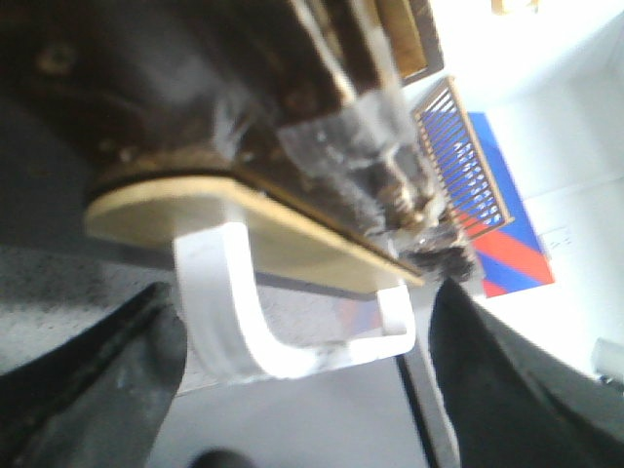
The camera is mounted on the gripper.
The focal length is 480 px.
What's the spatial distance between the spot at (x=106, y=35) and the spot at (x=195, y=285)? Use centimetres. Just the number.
5
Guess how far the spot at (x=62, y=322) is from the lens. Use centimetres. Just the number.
23
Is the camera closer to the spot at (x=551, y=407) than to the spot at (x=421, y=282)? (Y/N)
Y
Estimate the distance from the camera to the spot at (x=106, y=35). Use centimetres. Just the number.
5
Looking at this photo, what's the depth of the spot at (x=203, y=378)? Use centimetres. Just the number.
31
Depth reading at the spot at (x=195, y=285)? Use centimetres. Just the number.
9
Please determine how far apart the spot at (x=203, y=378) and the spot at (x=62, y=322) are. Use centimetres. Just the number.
11
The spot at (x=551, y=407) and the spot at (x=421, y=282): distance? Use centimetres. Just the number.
15
